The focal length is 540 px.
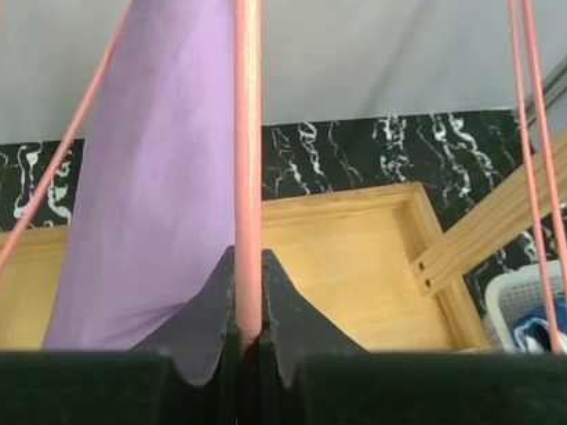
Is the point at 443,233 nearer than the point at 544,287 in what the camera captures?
No

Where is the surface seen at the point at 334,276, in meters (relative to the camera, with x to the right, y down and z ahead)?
(0.062, 0.079, 0.674)

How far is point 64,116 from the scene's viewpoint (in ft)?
2.13

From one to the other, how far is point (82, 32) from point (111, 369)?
0.57m

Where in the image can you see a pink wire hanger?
(249,62)

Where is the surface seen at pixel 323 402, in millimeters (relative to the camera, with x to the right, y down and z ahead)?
(2, 12, 34)

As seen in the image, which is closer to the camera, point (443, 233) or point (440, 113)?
point (443, 233)

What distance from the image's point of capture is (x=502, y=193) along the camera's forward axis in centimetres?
53.5

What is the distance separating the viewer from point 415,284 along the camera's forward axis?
27.36 inches

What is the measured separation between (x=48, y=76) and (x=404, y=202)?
468 millimetres

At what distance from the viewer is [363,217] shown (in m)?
0.72

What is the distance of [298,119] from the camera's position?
0.79 meters

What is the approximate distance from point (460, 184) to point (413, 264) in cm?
17.7

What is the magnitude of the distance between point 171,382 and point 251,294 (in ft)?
0.21

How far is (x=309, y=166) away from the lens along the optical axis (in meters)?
0.76

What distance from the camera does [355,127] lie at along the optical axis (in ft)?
2.65

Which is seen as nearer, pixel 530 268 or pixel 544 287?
pixel 544 287

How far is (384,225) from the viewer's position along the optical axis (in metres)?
0.73
